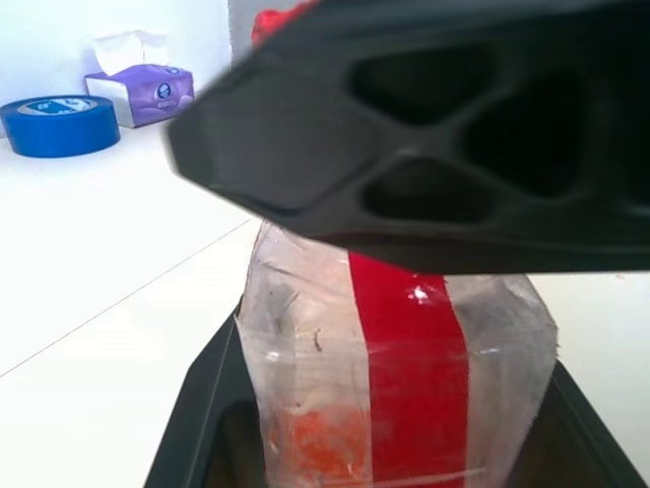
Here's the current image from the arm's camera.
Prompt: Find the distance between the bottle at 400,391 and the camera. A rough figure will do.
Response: 6 centimetres.

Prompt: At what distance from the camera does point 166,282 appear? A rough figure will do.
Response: 27 centimetres.

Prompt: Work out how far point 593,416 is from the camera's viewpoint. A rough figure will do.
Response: 6 centimetres.

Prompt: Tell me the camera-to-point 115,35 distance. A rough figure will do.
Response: 55 centimetres.

